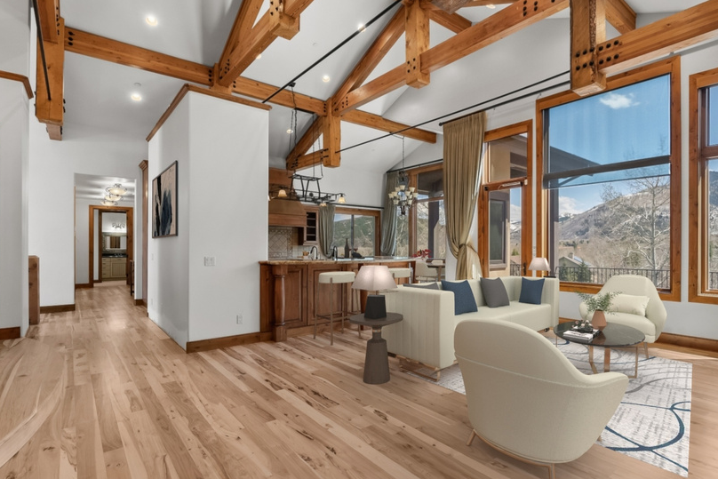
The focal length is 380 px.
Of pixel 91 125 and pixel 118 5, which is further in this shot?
pixel 91 125

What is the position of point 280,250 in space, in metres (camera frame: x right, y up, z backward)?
(-1.97, -0.29, -10.07)

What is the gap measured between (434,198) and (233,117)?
5.85 m

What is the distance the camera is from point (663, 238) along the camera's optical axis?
5028 millimetres

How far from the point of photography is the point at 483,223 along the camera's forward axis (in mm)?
7691

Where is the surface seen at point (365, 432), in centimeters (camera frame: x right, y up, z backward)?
(6, -134, -262)

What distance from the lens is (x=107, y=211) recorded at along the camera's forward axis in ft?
43.4

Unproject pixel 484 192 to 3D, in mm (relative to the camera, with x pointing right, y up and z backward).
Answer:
(2625, 968, -7716)

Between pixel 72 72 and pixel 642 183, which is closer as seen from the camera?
pixel 642 183

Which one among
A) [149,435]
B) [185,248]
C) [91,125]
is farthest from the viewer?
[91,125]

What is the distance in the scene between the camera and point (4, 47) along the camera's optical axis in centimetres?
536

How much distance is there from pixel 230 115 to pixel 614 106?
5.65m

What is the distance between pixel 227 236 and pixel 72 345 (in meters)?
2.38

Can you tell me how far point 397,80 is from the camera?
5.55 meters

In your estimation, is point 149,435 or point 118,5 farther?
point 118,5

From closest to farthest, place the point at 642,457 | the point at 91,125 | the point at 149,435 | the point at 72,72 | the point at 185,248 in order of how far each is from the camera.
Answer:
the point at 642,457
the point at 149,435
the point at 185,248
the point at 72,72
the point at 91,125

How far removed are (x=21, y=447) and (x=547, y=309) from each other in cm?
529

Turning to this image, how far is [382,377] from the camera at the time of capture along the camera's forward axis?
3571 mm

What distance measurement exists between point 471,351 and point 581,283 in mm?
4819

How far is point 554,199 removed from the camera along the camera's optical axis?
6.40 metres

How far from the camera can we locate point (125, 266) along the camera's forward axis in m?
13.9

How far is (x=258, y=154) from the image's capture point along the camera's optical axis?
5.52 metres

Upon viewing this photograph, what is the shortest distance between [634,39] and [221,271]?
536 cm
